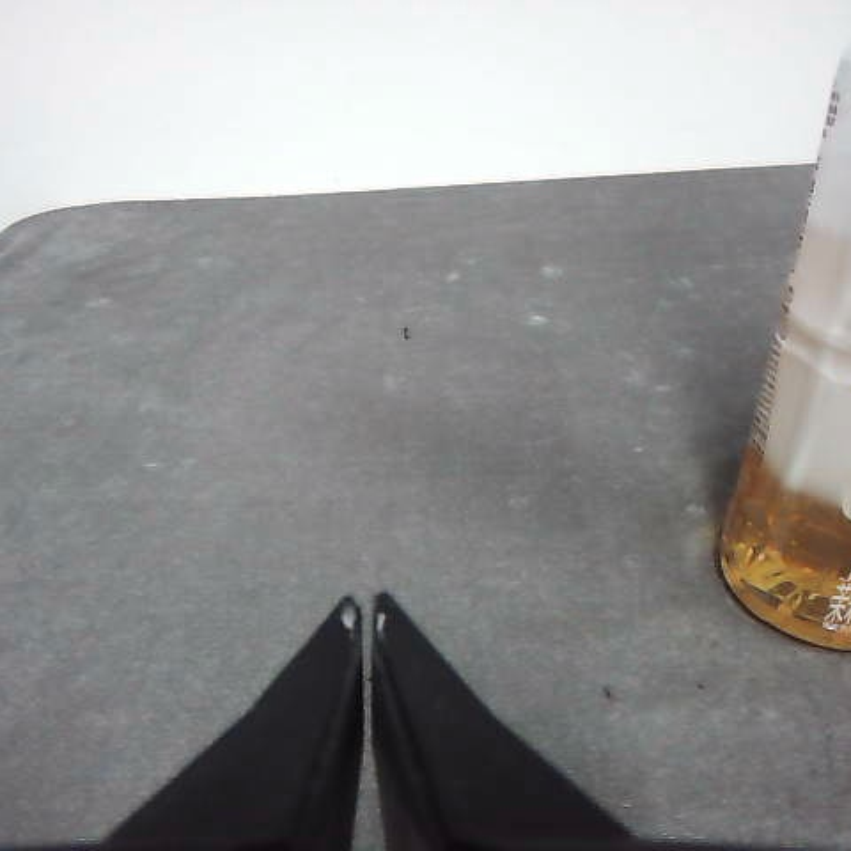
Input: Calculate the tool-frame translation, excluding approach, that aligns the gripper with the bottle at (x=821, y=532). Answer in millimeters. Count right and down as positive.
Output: (+131, +41)
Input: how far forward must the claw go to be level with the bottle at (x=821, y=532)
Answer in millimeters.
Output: 106
